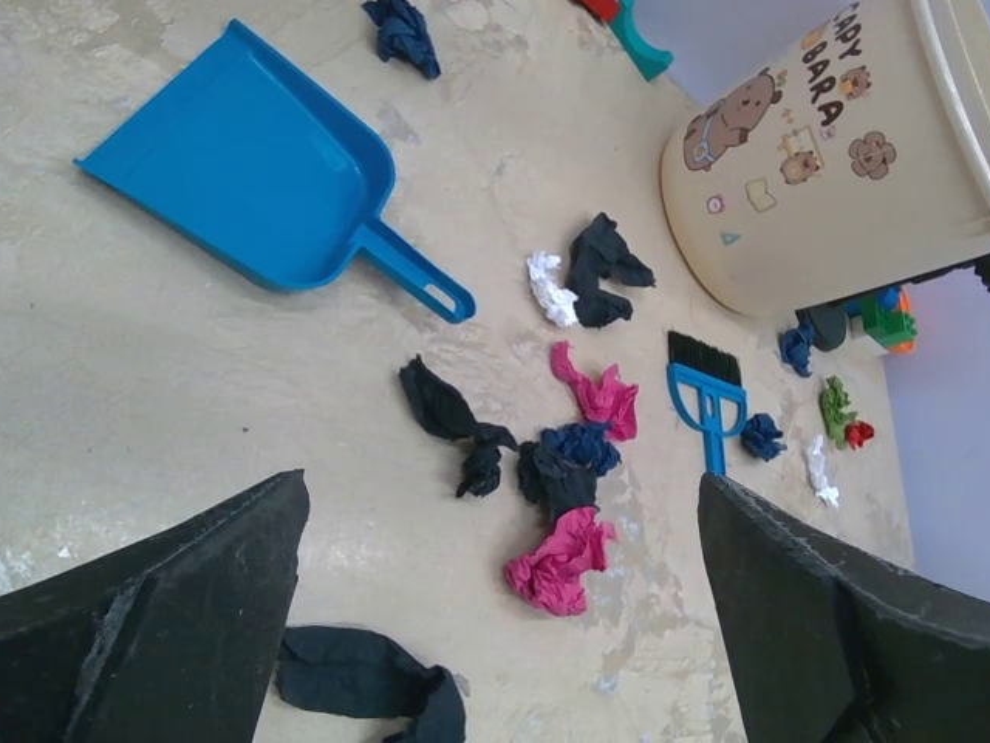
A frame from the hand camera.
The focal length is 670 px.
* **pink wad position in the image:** [560, 559]
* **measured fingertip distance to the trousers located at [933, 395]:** no trousers in view
